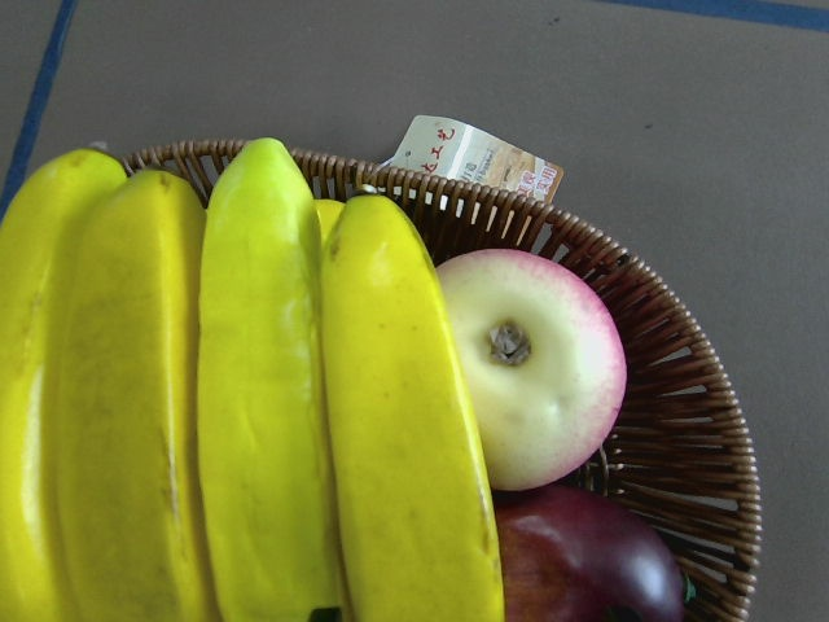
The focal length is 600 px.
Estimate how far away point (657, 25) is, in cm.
26.8
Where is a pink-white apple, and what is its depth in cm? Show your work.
Pixel: (536, 336)
Edge pixels: (515, 250), (570, 471)
Size in the image = sqrt((570 - 515)^2 + (471 - 250)^2) = 228 px
Actual size: about 7.2 cm
Depth = focal length * actual size / size in the image = 600 * 7.2 / 228 = 18.9 cm
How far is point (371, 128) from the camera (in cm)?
27.8
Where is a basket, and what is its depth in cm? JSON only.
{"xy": [675, 460], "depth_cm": 21.8}
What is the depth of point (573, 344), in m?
0.178
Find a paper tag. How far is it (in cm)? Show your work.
Pixel: (447, 148)
Edge pixels: (404, 138), (563, 176)
Size in the image = sqrt((563 - 404)^2 + (176 - 138)^2) = 163 px
Actual size: about 7.3 cm
Depth = focal length * actual size / size in the image = 600 * 7.3 / 163 = 26.9 cm
